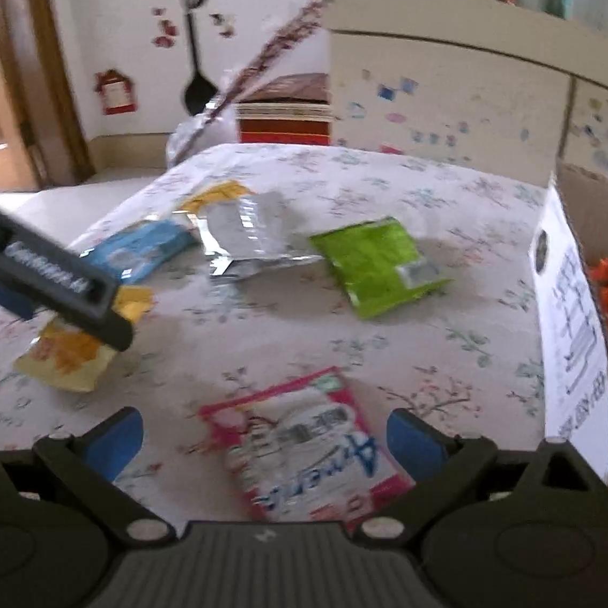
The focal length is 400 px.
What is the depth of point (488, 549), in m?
0.046
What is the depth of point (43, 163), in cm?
118.6
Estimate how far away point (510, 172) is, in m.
0.360
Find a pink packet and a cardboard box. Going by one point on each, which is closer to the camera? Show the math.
Pink packet: at (302, 446), depth ≈ 17.0 cm
Cardboard box: at (576, 333), depth ≈ 14.9 cm
Comparison: 14.9 < 17.0
Closer: cardboard box
